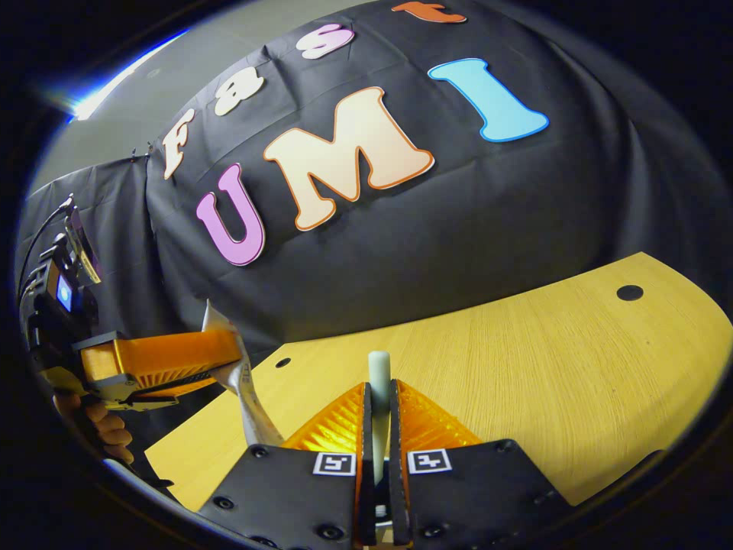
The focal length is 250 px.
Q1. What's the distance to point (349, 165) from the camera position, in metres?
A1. Its depth is about 0.533 m.

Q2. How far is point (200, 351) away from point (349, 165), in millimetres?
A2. Estimated: 547 mm.

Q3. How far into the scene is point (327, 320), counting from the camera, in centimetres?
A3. Roughly 70.3 cm.

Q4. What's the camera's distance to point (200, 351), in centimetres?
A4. 11.7 cm from the camera.

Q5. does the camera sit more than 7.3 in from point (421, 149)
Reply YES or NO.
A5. YES.

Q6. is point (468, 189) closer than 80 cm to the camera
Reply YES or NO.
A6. YES.

